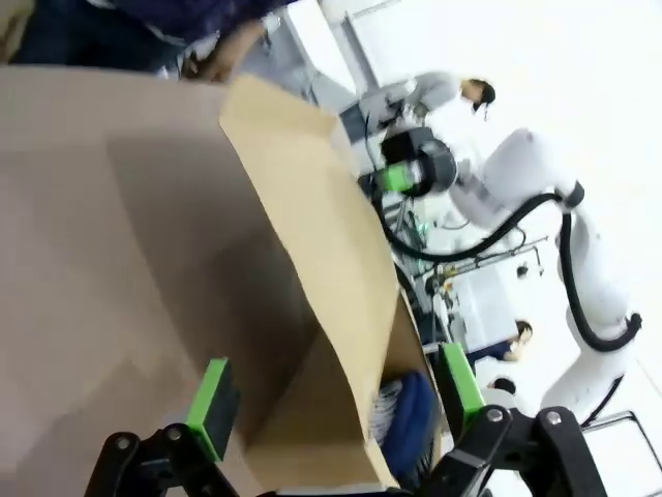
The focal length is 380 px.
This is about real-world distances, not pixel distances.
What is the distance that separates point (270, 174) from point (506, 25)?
159.32 inches

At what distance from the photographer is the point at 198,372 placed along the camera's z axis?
203 mm

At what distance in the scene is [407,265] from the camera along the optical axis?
7.768 ft

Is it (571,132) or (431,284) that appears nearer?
(431,284)

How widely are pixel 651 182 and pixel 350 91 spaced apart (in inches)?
154.38

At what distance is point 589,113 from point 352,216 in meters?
4.05

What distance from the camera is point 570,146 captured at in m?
3.22

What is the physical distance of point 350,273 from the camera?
0.799 feet

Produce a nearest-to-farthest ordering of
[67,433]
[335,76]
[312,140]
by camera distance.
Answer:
1. [67,433]
2. [312,140]
3. [335,76]

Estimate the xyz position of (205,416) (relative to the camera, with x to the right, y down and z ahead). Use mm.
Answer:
(-40, 51, 105)

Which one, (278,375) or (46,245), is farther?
(278,375)

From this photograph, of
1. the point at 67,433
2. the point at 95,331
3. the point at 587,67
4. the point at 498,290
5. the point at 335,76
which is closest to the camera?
the point at 67,433

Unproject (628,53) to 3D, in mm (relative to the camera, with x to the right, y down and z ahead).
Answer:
(3117, -2114, 2620)

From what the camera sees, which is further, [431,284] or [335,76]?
[431,284]

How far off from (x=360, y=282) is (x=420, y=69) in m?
3.81

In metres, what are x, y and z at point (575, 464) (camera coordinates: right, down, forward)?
(0.061, 0.052, 0.069)

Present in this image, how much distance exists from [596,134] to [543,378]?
2.52 m

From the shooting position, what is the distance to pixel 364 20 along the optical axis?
339.4 centimetres

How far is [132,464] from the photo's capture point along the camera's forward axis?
0.275 feet

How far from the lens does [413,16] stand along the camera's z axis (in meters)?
3.25

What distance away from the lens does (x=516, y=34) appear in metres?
3.01

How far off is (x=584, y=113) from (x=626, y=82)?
67.0cm

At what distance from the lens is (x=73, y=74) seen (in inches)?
6.40
